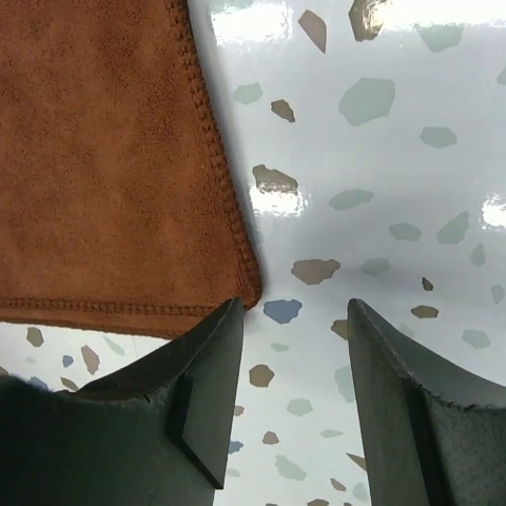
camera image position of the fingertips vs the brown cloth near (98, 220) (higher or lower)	Lower
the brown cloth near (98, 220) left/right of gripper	Left
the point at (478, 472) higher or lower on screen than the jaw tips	Lower
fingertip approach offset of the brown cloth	5.0 centimetres
